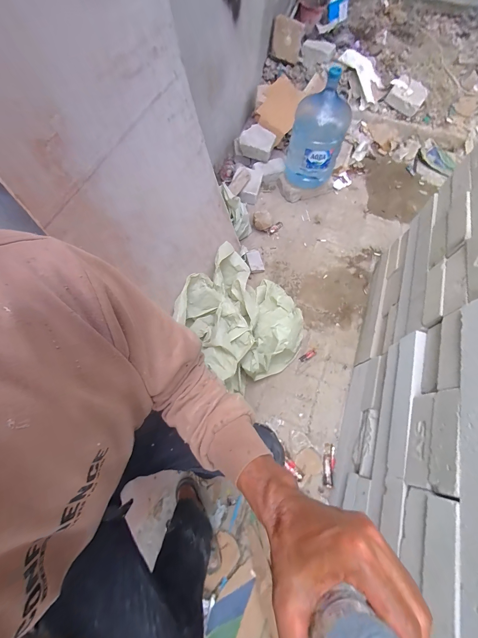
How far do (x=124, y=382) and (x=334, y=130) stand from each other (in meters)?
1.394

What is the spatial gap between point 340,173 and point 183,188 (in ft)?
3.632

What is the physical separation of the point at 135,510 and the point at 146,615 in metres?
0.452

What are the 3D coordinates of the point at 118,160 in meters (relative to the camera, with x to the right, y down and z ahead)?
(-0.295, -0.389, 0.639)

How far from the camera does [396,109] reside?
1691 mm

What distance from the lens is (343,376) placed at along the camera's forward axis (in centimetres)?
109.7

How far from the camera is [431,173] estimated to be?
1.644m

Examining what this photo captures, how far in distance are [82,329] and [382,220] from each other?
164.9 cm

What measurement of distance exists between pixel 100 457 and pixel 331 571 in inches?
8.87

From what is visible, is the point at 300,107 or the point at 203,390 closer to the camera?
the point at 203,390

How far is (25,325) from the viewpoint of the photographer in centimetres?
16.9

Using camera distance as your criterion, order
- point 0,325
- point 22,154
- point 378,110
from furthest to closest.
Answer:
point 378,110
point 22,154
point 0,325

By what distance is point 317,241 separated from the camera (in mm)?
1385

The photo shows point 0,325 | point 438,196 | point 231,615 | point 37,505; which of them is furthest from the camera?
point 438,196

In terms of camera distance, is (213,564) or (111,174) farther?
(213,564)

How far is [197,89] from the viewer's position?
3.281ft

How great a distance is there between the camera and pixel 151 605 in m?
0.464

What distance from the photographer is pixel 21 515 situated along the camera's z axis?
0.601ft

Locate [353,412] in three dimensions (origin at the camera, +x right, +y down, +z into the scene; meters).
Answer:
(0.447, 0.365, 1.021)

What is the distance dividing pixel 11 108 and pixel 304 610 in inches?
27.82

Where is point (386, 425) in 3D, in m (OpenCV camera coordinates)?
(0.405, 0.292, 0.717)

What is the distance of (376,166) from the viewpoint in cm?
165.6

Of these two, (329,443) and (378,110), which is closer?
(329,443)
